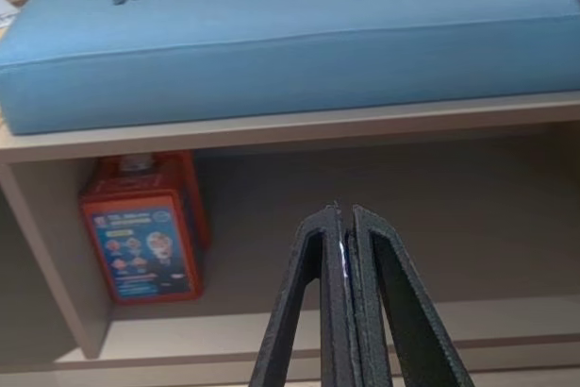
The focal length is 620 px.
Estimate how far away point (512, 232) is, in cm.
97.8
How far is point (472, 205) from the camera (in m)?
1.034
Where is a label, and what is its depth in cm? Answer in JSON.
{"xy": [140, 239], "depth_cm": 85.6}
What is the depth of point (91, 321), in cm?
84.3
